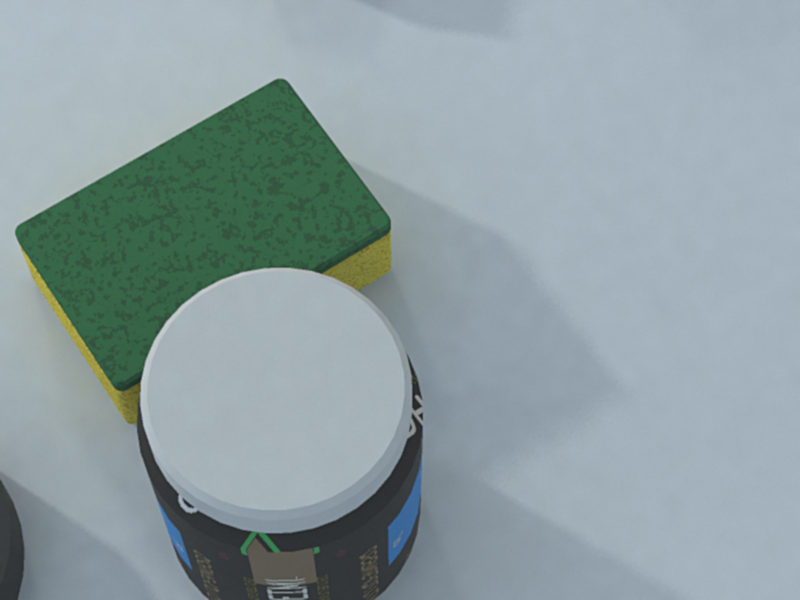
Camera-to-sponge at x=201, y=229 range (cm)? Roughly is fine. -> 61 cm.
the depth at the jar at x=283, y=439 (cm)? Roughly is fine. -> 51 cm.
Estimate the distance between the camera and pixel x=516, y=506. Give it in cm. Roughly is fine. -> 61 cm.
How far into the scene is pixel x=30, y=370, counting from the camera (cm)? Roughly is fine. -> 63 cm.
